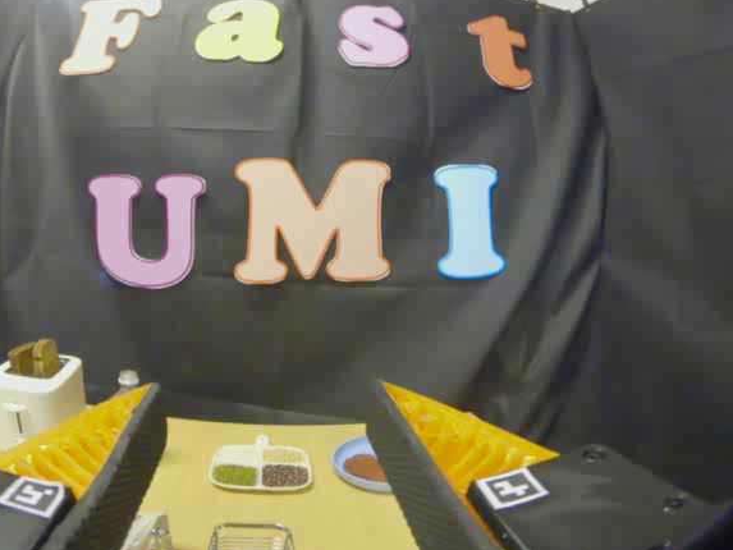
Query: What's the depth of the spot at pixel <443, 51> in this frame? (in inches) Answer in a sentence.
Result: Along the camera's viewing axis, the spot at pixel <443, 51> is 41.9 inches out.
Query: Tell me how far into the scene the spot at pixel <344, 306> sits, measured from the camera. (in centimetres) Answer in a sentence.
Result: The z-distance from the camera to the spot at pixel <344, 306> is 98.8 centimetres.
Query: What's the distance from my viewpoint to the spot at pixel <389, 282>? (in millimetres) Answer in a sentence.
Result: The estimated depth of the spot at pixel <389, 282> from the camera is 1008 millimetres.
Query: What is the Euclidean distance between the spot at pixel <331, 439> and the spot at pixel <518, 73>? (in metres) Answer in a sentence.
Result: As the crow flies, the spot at pixel <331, 439> to the spot at pixel <518, 73> is 1.242 metres.
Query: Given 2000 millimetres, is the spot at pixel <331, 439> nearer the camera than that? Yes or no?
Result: yes
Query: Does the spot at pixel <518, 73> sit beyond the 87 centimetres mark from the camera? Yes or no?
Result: yes
